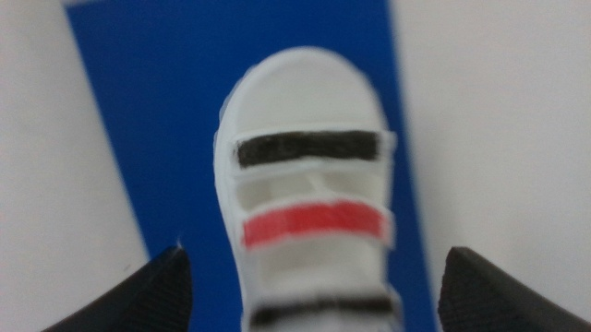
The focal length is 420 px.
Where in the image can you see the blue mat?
[166,110]

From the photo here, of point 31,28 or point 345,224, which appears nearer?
point 345,224

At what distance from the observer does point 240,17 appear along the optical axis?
0.148 meters

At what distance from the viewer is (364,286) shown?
4.57 inches

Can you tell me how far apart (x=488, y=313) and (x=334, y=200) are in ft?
0.151

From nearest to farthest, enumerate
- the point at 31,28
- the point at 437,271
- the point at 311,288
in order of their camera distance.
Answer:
1. the point at 311,288
2. the point at 31,28
3. the point at 437,271

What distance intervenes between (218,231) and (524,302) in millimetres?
104

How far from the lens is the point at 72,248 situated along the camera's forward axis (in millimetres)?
154

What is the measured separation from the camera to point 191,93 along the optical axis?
0.490 feet

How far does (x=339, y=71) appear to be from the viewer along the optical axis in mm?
135

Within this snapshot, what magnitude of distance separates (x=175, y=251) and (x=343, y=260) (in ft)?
0.152

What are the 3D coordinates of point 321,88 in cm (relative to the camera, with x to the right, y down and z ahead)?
(1.0, -2.6, 13.4)

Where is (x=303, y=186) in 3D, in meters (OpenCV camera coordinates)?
(0.004, 0.006, 0.125)

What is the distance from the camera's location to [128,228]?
155mm

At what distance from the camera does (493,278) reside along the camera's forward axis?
0.317ft

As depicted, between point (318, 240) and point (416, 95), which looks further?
point (416, 95)

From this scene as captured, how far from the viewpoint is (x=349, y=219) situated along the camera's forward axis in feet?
0.386

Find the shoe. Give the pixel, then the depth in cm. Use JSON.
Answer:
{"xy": [309, 221], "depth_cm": 11.5}

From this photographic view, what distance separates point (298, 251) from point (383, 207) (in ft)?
0.143
